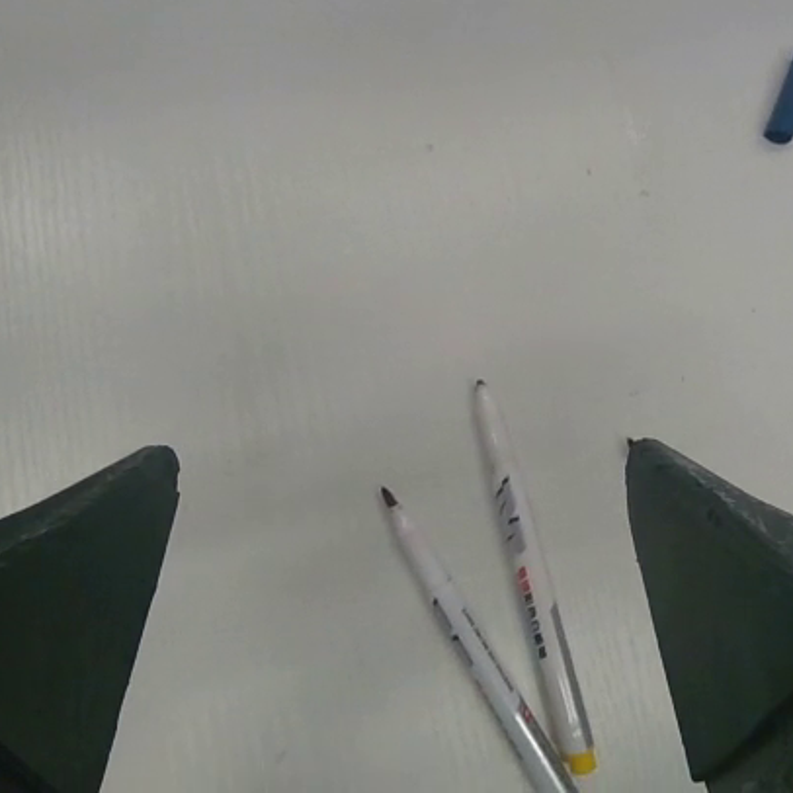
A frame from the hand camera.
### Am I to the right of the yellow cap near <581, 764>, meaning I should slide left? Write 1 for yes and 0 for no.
0

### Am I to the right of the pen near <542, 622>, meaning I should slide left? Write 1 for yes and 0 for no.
0

